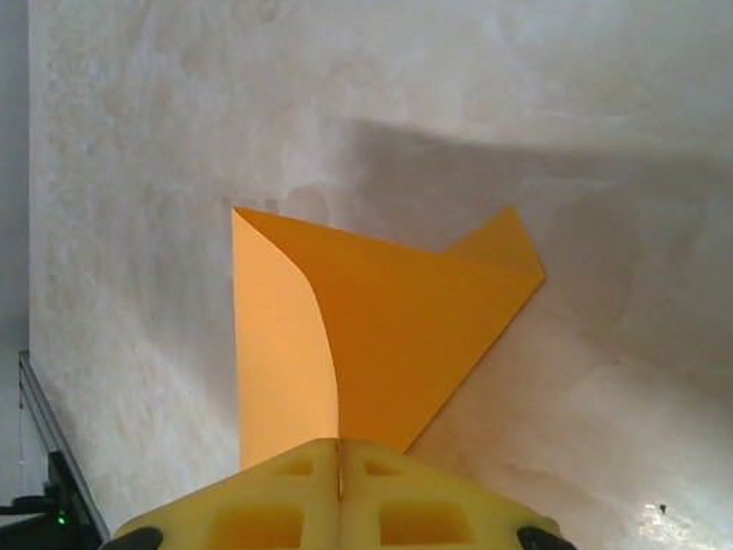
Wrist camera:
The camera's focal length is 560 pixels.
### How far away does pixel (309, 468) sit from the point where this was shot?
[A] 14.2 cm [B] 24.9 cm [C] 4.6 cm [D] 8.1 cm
[D]

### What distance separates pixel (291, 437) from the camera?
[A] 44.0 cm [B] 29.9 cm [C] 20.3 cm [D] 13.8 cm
[D]

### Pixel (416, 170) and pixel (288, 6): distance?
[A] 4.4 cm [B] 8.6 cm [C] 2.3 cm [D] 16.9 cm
[B]

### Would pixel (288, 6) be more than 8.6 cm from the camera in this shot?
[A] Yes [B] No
[A]

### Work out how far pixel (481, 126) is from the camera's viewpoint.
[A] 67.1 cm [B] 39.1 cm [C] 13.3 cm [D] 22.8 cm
[C]

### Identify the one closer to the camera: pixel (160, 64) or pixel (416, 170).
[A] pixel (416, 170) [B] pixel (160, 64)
[A]

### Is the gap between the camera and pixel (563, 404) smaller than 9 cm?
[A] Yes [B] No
[B]

